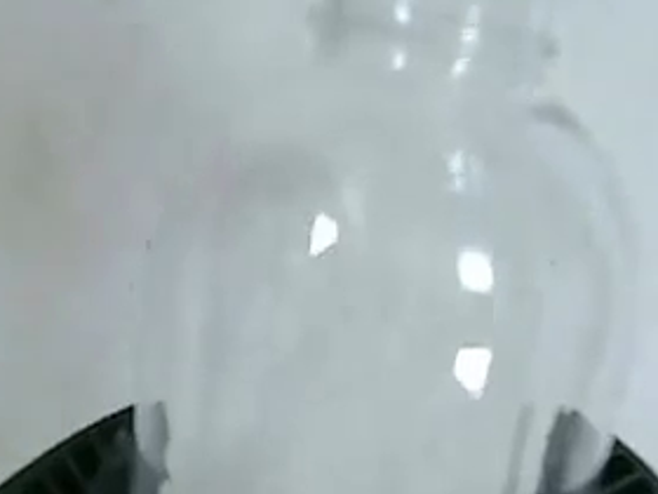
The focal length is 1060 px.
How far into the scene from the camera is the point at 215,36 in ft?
0.554

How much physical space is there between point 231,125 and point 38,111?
1.21 inches

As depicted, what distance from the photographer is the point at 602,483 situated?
4.88 inches

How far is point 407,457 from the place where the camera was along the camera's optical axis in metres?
0.130

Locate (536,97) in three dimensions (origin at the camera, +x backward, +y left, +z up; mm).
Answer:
(-175, -33, 24)

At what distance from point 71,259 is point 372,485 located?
0.234 feet

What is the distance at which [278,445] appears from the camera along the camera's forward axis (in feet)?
0.424

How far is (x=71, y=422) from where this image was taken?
180mm

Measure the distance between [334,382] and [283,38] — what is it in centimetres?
6.5

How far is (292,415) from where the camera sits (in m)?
0.129

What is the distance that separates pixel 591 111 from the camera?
177 millimetres

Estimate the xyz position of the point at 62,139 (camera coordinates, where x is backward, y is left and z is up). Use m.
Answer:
(-0.169, 0.043, 0.017)

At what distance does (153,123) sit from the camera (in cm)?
17.1

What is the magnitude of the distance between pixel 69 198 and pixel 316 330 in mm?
61

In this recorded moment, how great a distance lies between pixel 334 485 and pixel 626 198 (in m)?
0.080

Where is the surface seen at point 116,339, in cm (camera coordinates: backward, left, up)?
(-17.9, 3.6, -1.6)

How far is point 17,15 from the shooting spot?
0.538ft
